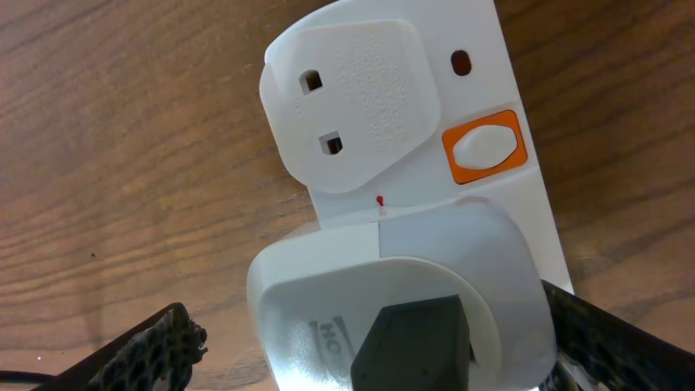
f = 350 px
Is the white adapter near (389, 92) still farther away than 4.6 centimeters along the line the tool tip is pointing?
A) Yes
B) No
B)
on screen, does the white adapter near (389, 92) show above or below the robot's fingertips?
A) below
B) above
B)
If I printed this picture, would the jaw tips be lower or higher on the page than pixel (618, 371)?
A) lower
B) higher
B)
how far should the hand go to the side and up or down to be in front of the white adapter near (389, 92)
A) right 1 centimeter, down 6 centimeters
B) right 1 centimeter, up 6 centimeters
B)
